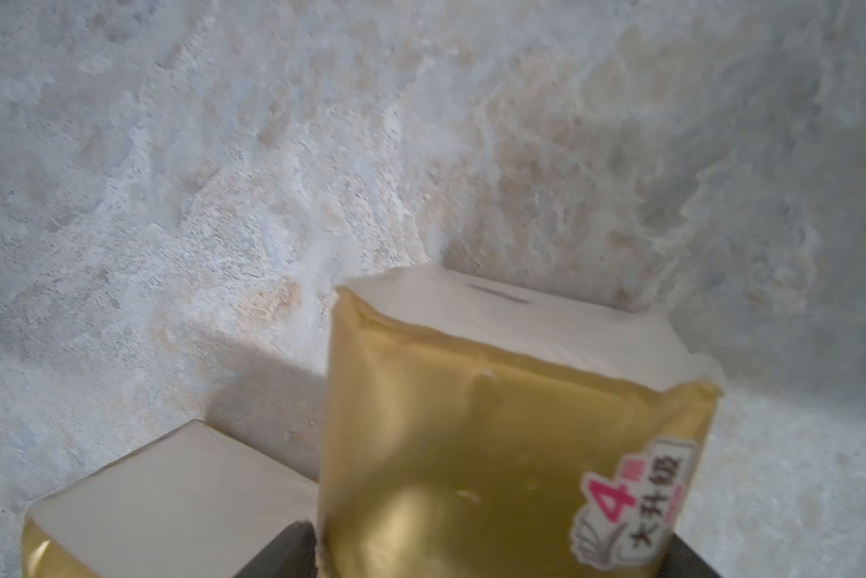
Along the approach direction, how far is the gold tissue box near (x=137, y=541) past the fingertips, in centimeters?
About 2cm, forward only.

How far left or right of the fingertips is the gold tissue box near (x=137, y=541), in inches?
I'd say 5in left.

